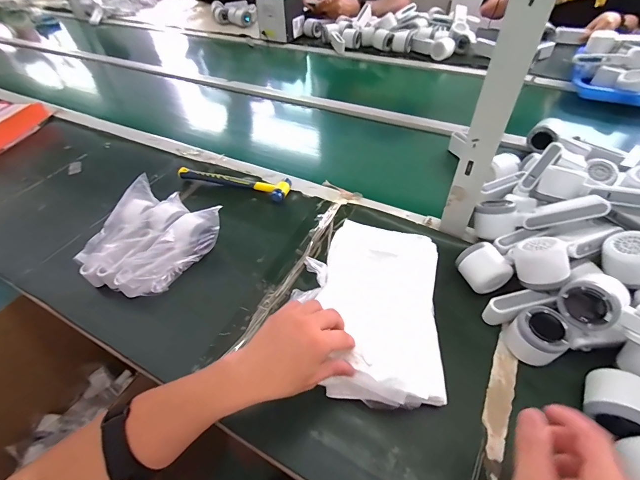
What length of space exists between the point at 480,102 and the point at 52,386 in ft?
3.578

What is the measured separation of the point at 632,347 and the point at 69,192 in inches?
40.17

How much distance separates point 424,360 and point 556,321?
6.47 inches

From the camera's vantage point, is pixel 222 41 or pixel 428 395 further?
pixel 222 41

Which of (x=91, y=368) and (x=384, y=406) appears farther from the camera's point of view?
(x=91, y=368)

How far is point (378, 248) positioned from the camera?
0.494m

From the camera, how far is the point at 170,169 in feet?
2.449

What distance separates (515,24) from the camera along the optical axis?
0.349 metres

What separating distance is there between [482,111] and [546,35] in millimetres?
1009

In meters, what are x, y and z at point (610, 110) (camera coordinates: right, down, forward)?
(0.777, -0.346, 0.919)

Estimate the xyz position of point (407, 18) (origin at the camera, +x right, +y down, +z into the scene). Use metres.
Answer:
(0.310, -0.788, 1.203)

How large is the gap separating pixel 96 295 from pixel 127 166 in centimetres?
37.4

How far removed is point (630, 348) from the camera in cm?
40.8

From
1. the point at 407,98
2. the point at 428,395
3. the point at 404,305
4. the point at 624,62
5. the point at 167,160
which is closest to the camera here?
the point at 428,395

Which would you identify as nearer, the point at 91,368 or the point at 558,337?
the point at 558,337

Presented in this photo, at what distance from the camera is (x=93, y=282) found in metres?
0.524

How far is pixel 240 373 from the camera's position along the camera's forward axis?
13.21 inches

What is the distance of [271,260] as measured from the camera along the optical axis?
56.7cm

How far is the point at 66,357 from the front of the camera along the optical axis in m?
0.834

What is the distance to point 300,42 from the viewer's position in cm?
128.0

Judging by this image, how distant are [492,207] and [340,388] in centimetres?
35.4

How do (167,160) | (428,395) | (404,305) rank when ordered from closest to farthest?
(428,395), (404,305), (167,160)

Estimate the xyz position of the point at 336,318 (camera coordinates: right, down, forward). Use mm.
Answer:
(19, 88, 382)
